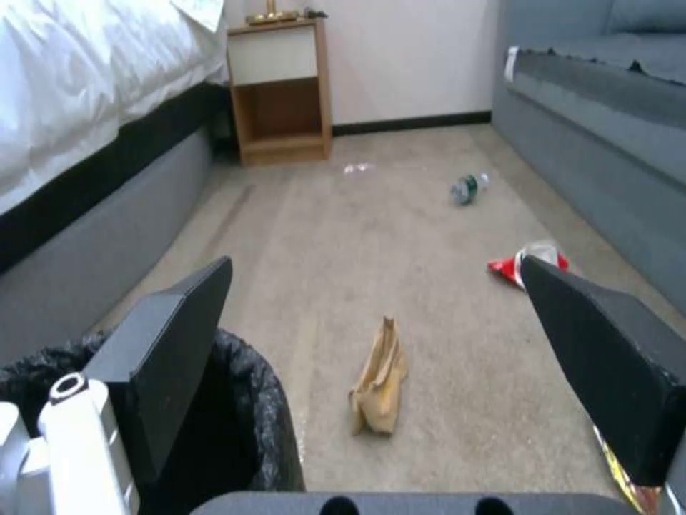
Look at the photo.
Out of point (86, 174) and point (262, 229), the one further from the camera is point (262, 229).
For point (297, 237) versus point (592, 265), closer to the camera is point (592, 265).
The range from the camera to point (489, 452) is 50.6 cm.
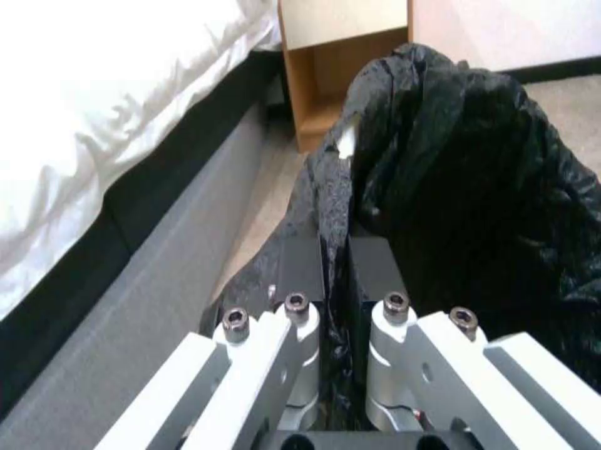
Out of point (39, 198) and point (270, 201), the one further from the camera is point (270, 201).
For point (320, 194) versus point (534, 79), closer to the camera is point (320, 194).
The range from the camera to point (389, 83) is 15.1 cm.
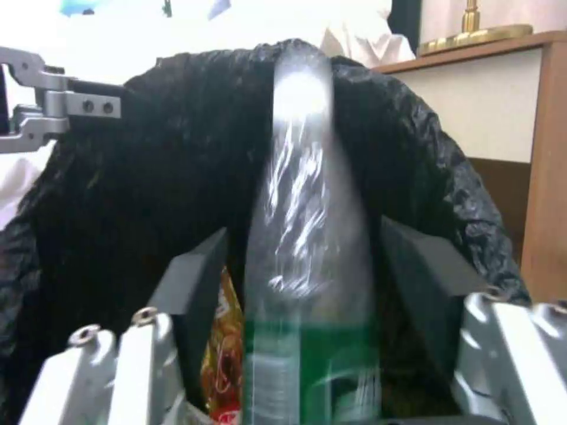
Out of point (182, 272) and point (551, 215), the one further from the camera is point (551, 215).
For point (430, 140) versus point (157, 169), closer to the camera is point (430, 140).
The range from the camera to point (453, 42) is 62.7 cm.
